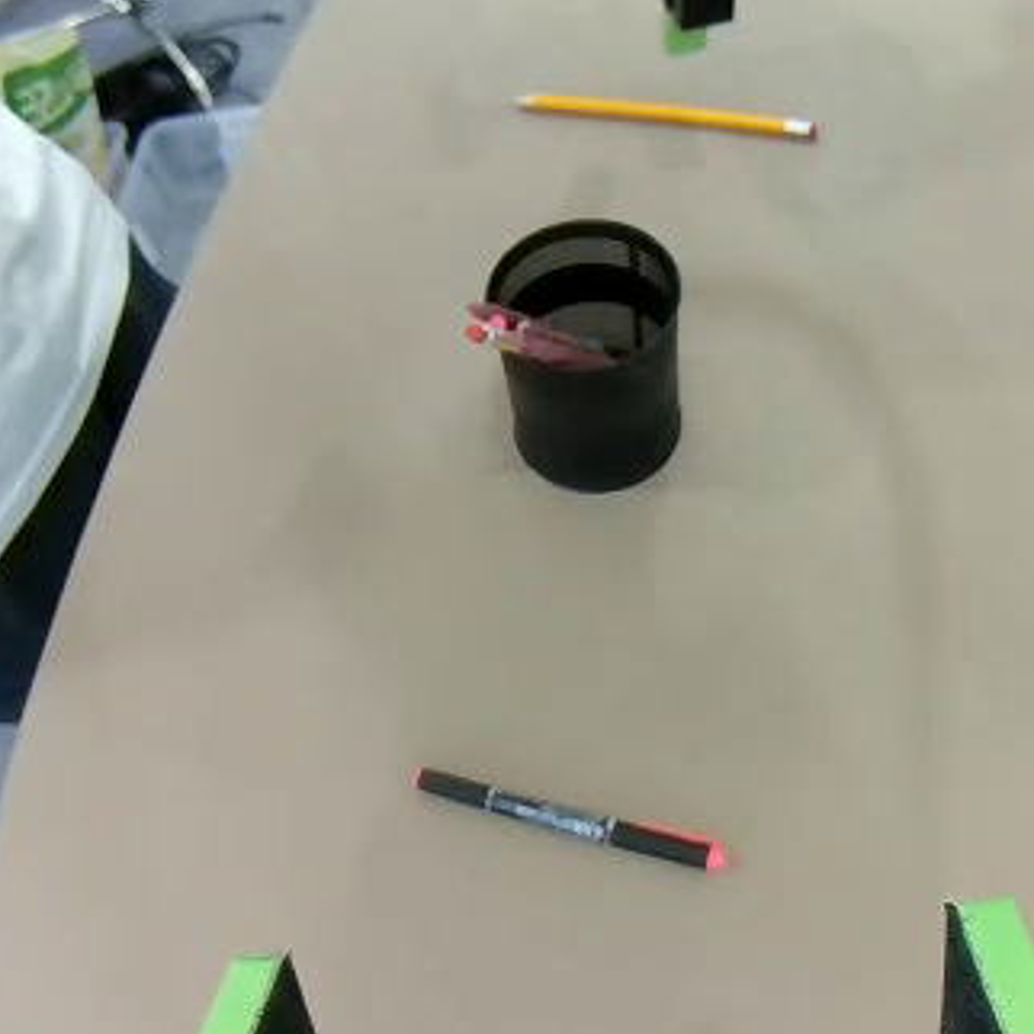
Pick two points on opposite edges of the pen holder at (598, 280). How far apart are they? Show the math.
Real size ≈ 12.4 cm
Opposite edges: (584, 223), (584, 489)
Size in pixels = 489 - 223 = 266 px
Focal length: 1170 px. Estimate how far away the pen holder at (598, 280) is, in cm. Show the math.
Distance = focal length × real size / size in pixels = 1170 × 12.4 / 266 = 54.5 cm
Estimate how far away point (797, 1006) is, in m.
0.452
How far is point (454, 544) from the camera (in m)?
0.545
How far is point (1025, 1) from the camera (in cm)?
68.9
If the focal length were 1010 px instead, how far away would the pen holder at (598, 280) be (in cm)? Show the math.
Distance = focal length × real size / size in pixels = 1010 × 12.4 / 266 = 47.1 cm
